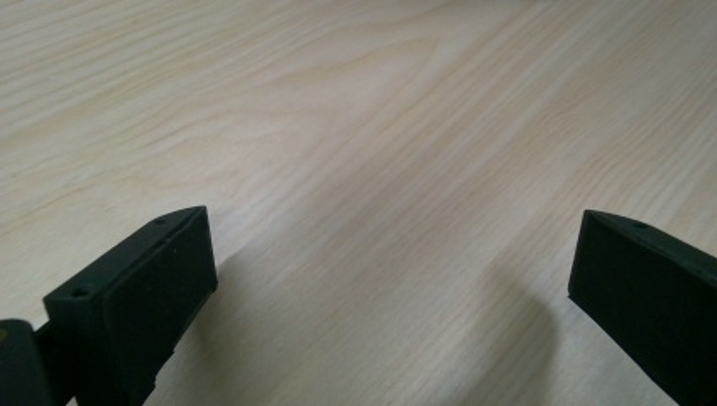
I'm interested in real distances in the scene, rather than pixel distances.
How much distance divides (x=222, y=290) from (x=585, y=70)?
0.504 ft

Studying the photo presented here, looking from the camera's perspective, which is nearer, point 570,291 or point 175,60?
point 570,291

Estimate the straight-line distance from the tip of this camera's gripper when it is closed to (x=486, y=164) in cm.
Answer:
3.8

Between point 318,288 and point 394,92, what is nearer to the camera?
point 318,288

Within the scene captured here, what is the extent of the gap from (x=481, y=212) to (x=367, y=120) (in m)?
0.048

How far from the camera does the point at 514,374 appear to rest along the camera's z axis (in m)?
0.093

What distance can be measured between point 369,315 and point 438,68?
0.311 ft

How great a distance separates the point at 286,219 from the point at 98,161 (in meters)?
0.061

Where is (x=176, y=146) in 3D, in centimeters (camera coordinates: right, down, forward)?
(-5.8, -1.8, 11.6)

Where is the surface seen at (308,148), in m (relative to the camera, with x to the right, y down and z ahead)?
(-0.016, -0.018, 0.119)

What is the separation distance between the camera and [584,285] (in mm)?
84

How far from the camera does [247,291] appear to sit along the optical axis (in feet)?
0.321

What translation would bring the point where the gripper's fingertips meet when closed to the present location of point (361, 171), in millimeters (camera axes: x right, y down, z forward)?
(-9, -17, 2)

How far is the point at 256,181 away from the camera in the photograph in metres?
0.112

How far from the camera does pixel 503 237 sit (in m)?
0.109

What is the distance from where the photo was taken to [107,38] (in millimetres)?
135

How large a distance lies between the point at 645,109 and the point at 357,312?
0.428 feet

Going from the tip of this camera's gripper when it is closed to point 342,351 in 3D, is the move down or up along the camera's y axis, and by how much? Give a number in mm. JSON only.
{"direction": "down", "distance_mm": 30}

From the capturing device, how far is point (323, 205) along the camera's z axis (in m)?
0.110

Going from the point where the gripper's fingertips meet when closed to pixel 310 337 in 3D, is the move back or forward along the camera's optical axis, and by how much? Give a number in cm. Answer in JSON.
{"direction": "back", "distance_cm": 2.0}

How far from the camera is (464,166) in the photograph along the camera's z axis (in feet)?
0.391

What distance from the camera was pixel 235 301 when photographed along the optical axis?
0.096 m

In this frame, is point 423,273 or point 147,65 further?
point 147,65

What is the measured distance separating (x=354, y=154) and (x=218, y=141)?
1.72 inches

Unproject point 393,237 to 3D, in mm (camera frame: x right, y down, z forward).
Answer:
(10, 10, 107)
